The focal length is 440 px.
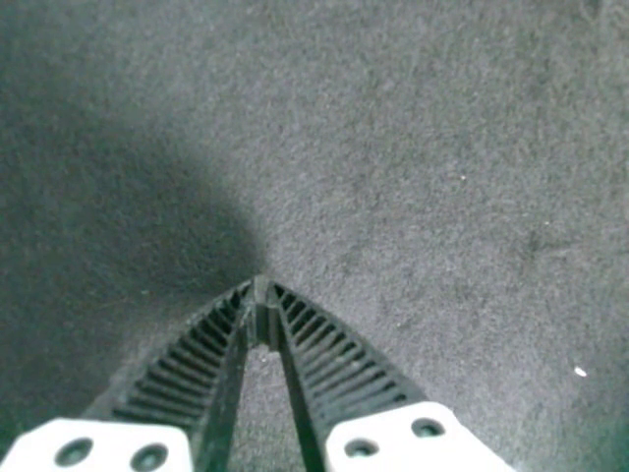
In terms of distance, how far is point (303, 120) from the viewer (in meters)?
0.14

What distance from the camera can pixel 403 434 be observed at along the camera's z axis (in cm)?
7.6

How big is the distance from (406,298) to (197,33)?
0.11m

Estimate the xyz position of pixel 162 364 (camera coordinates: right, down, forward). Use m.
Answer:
(-0.032, 0.027, 0.092)

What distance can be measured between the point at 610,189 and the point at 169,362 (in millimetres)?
158

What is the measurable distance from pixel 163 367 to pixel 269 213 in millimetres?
63

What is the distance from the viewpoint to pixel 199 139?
0.450 ft

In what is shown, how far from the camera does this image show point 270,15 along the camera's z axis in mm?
135

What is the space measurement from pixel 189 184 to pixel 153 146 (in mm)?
15

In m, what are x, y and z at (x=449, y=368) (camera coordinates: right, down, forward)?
(0.047, 0.047, 0.157)

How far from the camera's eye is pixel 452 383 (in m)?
0.16

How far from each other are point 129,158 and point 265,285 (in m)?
0.06

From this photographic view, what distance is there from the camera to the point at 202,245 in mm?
139

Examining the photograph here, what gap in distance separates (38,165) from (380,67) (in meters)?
0.11

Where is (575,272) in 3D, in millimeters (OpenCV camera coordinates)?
(93, 14, 160)

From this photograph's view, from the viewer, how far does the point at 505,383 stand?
0.16 meters

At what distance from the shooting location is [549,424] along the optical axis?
0.534 ft

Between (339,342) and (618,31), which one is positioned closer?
(339,342)

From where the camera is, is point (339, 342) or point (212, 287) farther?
point (212, 287)

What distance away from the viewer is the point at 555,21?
0.15 meters
